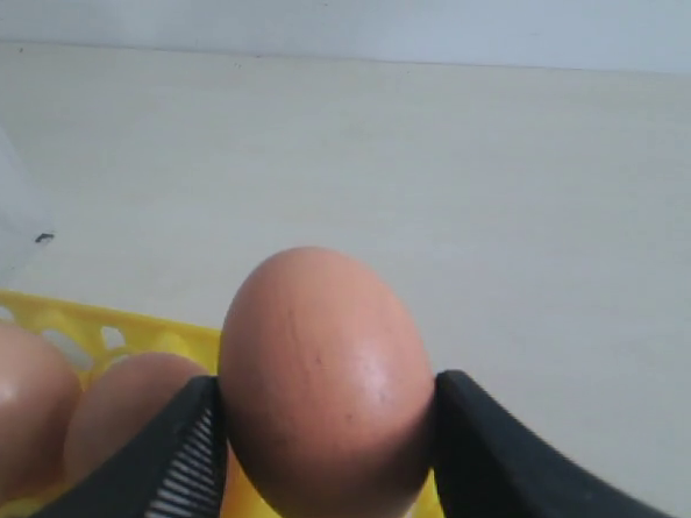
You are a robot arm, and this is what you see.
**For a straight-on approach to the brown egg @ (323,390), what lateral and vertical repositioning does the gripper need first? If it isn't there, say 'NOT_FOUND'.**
0.0 in left, then 0.7 in up

